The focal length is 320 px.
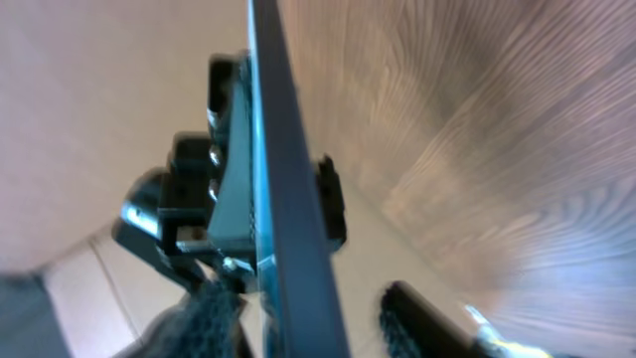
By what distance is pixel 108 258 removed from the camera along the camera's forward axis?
83.0cm

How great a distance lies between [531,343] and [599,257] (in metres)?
0.395

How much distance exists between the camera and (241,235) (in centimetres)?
14.8

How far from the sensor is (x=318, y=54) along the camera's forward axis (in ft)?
1.998

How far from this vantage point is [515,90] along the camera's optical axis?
1.093ft

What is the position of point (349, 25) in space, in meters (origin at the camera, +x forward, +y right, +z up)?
(0.480, 0.051, 0.227)

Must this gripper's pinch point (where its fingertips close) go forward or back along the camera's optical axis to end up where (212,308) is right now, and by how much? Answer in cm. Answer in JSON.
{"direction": "back", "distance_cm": 2.2}

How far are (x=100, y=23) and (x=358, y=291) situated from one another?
2.482 ft

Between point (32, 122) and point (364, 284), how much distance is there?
29.40 inches

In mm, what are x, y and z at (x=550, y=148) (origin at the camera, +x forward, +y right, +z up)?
(343, 252, 31)

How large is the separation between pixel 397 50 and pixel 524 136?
0.190 metres

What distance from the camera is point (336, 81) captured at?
2.024 feet

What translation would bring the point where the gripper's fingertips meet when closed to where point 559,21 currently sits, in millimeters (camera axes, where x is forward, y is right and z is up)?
(167, 201, 163)

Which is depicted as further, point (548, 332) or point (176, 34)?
point (548, 332)

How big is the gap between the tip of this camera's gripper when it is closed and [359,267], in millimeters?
790

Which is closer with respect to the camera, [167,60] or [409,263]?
[167,60]

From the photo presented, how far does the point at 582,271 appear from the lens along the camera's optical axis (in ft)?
1.374

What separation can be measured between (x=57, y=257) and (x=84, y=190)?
0.838 feet

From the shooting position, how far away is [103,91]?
0.502 meters

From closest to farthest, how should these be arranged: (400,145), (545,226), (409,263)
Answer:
(545,226) < (400,145) < (409,263)

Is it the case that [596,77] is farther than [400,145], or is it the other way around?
[400,145]

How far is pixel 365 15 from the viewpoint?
0.441 metres

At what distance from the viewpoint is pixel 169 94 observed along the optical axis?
59.2 centimetres

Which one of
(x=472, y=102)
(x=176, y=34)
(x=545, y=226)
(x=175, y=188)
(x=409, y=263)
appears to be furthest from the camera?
(x=409, y=263)

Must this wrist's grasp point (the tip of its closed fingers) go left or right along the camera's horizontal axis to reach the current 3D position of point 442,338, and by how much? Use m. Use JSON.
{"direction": "right", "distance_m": 0.025}

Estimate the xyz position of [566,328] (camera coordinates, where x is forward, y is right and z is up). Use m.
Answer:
(0.530, 0.418, -0.251)

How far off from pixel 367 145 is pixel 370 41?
25.8cm
